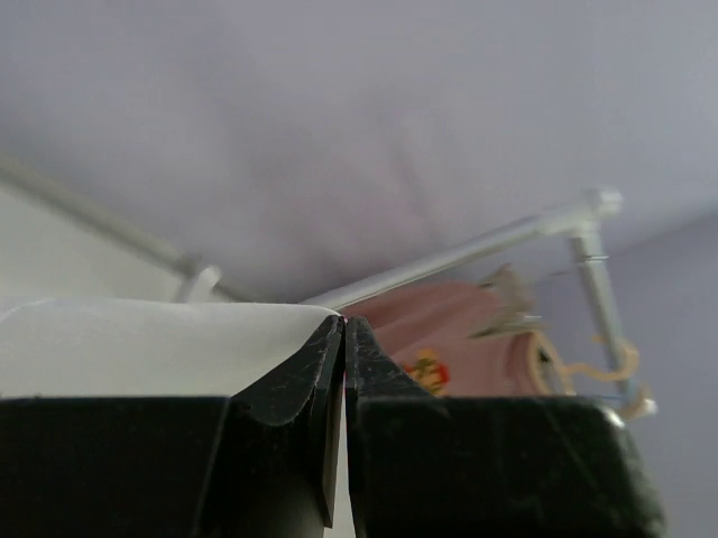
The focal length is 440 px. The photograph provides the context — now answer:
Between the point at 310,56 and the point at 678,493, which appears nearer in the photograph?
the point at 310,56

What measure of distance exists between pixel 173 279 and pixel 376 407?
0.644 m

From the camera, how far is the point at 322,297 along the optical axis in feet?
1.511

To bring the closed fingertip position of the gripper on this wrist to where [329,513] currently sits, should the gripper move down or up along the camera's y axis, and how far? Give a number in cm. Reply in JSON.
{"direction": "down", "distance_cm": 3.2}

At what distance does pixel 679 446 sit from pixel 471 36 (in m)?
0.719

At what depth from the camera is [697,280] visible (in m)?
0.799

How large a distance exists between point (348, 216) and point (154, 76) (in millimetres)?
322

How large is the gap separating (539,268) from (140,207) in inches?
29.22

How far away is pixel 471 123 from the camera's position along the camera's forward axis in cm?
55.9

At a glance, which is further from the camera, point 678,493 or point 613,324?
point 678,493

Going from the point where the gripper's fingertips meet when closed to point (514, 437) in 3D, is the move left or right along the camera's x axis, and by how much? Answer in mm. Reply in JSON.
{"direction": "right", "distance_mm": 17}

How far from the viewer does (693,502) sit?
0.680 meters

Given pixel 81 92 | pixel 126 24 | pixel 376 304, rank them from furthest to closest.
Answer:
pixel 376 304 → pixel 81 92 → pixel 126 24

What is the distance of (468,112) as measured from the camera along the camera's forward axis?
0.542m

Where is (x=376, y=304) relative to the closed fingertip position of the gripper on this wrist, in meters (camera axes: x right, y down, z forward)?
(0.031, 0.034, 0.620)

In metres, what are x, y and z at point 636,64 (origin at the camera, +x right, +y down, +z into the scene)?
(0.331, -0.254, 0.523)

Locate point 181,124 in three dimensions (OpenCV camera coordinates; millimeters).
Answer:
(-199, -166, 480)

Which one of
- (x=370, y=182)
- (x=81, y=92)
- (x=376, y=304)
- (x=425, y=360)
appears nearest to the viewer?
(x=81, y=92)

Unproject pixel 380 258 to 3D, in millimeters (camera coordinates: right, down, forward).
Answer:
(33, -30, 778)

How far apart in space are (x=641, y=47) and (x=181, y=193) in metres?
0.582

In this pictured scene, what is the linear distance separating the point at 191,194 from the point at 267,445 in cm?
57.8

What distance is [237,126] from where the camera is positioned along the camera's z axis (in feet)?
1.632

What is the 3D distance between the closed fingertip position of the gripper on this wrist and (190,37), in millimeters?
381

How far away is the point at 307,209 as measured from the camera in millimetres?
640

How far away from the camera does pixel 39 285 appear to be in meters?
0.444

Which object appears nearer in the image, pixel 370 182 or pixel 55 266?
pixel 55 266

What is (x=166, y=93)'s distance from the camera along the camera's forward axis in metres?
0.447
